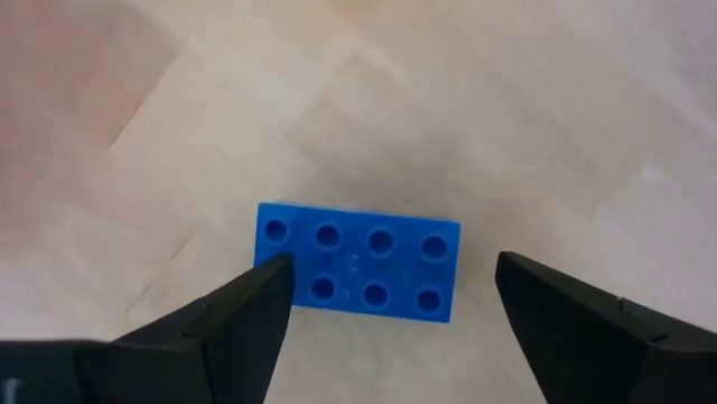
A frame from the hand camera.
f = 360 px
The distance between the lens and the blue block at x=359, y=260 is 11.5 centimeters.
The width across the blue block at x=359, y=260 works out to 3.2 centimeters.
